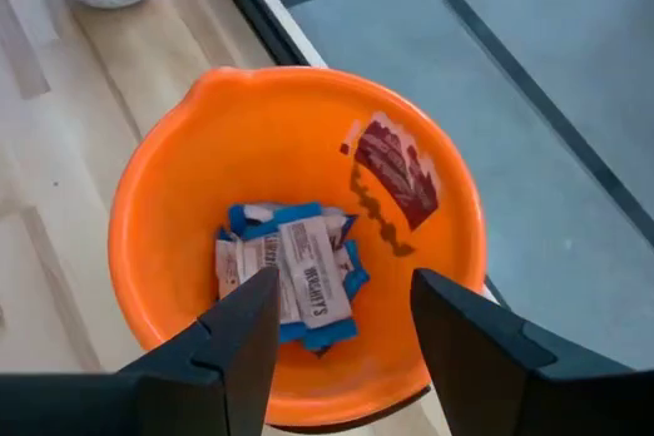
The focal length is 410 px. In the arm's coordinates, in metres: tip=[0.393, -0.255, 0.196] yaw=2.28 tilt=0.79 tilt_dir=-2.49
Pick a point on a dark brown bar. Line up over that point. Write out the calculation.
Dark brown bar: pixel (396, 168)
Spot straight below the gripper: (321, 357)
Error right in the picture ≈ 0.039 m
Error up in the picture ≈ 0.098 m
Picture right, in the arm's axes = (cos(yaw), sin(yaw)) = (cos(2.28), sin(2.28)) = (-0.651, 0.759)
Picture up, in the arm's axes = (-sin(yaw), cos(yaw)) = (-0.759, -0.651)
Move = error right × picture right + error up × picture up = 0.039 × (-0.651, 0.759) + 0.098 × (-0.759, -0.651) = (-0.100, -0.034) m
Target = tip + move = (0.393, -0.255) + (-0.100, -0.034) = (0.293, -0.289) m
Length of the move = √((-0.100)² + (-0.034)²) = 0.106 m
Lined up already (within 0.02 m)? 0.106 ≥ 0.02, so no
